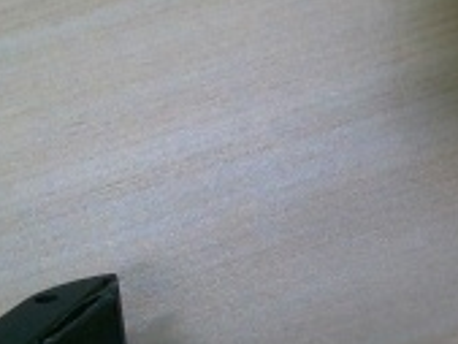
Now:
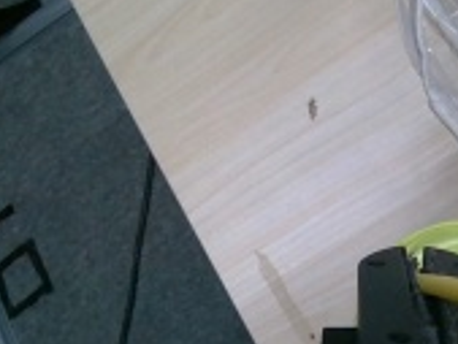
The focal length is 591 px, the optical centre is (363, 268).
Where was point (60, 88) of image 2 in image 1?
out of view
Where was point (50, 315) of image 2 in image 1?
out of view
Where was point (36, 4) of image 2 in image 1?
out of view
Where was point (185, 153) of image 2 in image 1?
out of view
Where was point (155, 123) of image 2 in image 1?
out of view
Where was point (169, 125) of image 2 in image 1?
out of view
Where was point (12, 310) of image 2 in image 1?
out of view
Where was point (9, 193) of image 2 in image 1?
out of view
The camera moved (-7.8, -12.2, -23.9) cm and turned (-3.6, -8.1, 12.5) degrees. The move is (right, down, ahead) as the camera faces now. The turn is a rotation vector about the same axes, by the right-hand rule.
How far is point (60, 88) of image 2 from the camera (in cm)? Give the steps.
In image 1: out of view, so can't triangulate
Depth by eye ~ 118.5 cm
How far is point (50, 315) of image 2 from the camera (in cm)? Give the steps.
In image 1: out of view, so can't triangulate
Depth by eye ~ 111.6 cm
